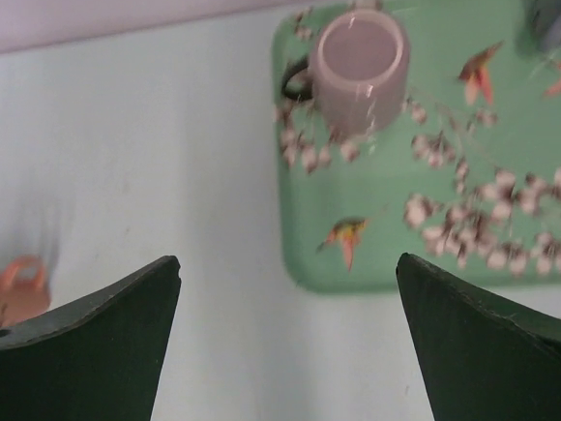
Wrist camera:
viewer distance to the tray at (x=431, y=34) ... 15.5 inches
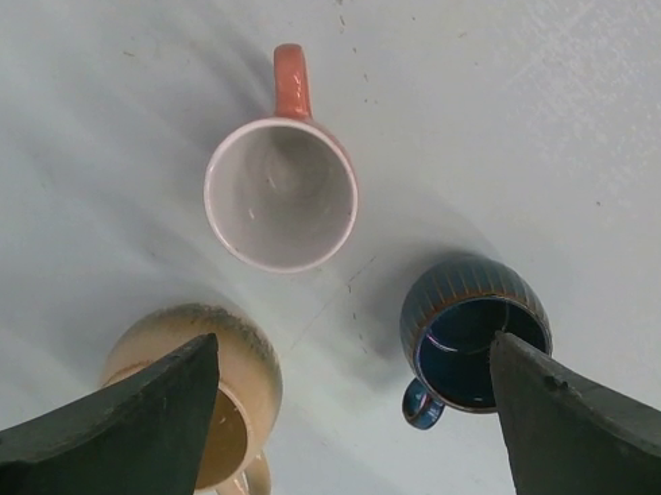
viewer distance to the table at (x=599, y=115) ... 11.7 inches
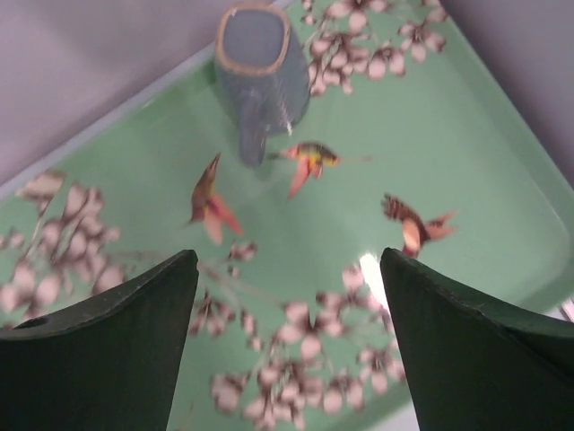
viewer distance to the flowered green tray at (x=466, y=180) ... 11.0 inches
